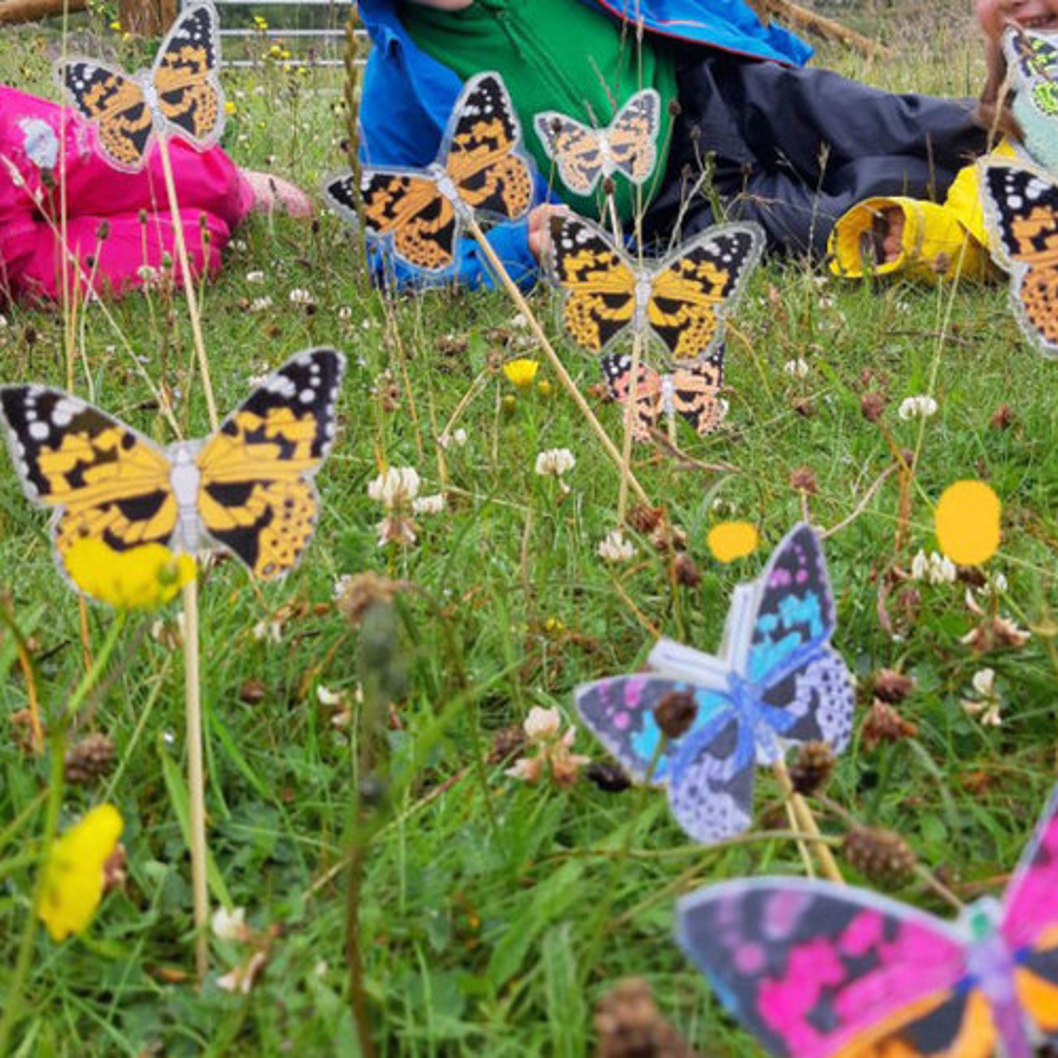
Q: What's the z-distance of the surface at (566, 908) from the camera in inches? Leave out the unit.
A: 28.3
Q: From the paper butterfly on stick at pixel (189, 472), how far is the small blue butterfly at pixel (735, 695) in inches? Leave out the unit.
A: 8.2
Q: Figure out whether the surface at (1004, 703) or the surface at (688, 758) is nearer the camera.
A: surface at (688, 758)
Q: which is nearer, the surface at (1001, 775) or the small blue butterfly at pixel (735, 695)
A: small blue butterfly at pixel (735, 695)
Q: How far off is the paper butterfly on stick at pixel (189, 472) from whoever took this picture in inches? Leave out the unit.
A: 28.4
